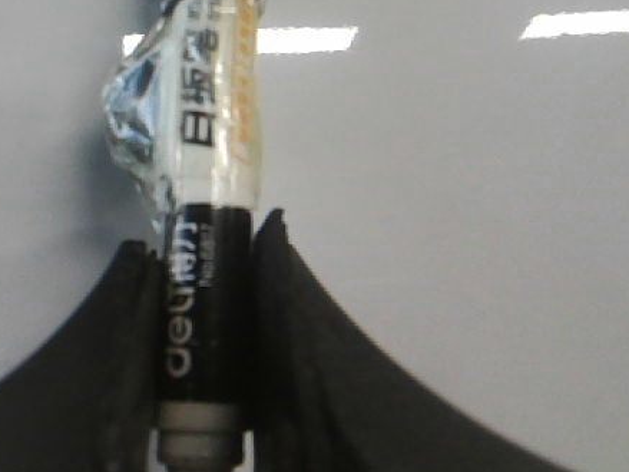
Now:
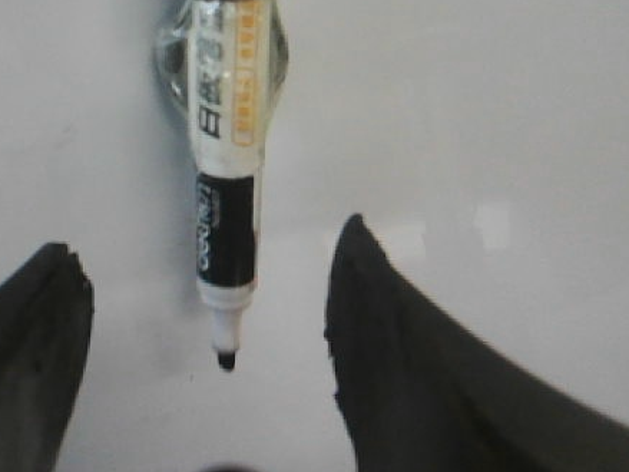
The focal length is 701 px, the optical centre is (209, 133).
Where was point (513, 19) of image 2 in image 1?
[489, 134]
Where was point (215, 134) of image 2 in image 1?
moved
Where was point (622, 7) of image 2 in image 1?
[598, 137]
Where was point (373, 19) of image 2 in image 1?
[343, 114]
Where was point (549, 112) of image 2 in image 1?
[534, 249]
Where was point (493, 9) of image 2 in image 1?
[468, 120]
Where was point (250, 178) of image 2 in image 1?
moved
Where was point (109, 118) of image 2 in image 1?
[39, 193]
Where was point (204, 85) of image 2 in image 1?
moved
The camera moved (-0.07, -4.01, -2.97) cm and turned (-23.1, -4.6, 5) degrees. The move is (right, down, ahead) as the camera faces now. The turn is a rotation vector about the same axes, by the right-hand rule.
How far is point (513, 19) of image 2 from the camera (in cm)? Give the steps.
Match in image 1: (489, 134)
Lens distortion: small
With the camera's turn undone = (489, 134) rotated by (23.1, 4.6, -5) degrees = (574, -203)
Disparity in y = -203 - 19 = -222 px
Pixels from centre = -203 - 133 = -336 px
Depth = (focal length * move down - pixels from centre * move ahead) / disparity = (701 * (-4.01) - (-336) * (-2.97)) / (-222) = (-2811.01 - 997.92) / (-222) = -3808.93 / (-222) = 17.2 cm
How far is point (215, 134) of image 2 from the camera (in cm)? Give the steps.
Match in image 1: it moved, so can't triangulate
Depth: about 14.9 cm
